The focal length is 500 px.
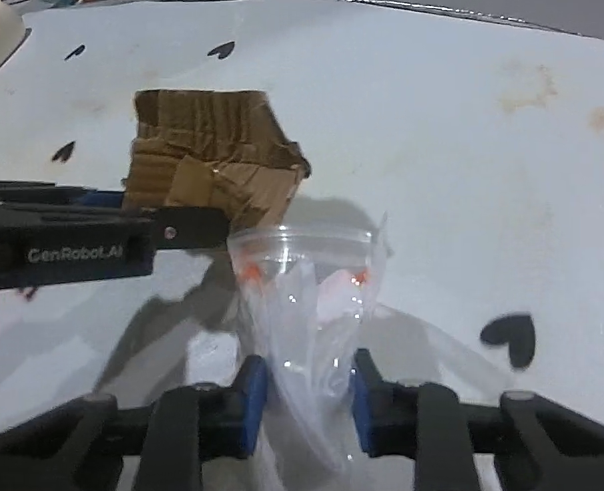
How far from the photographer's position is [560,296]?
0.688ft

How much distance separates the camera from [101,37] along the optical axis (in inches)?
21.78

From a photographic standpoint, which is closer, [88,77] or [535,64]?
[535,64]

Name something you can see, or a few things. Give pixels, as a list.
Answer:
- clear plastic bag [308,300]

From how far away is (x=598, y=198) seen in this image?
0.759ft

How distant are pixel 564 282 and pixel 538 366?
0.045m

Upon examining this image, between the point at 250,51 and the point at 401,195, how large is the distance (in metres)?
0.221

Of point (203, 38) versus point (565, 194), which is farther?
point (203, 38)

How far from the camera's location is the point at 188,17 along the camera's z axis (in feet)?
1.629

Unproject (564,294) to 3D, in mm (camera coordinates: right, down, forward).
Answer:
(123, 23, 209)

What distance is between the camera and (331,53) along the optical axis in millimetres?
373

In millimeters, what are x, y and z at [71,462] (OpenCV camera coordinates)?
(-36, 33, 65)

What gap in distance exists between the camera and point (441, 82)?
31.6 cm

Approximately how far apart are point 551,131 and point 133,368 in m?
0.278

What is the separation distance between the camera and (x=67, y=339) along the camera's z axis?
283 millimetres

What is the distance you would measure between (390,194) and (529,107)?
111 millimetres

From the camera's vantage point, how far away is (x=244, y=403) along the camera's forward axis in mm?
100

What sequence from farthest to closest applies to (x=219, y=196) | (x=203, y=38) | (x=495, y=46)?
1. (x=203, y=38)
2. (x=495, y=46)
3. (x=219, y=196)
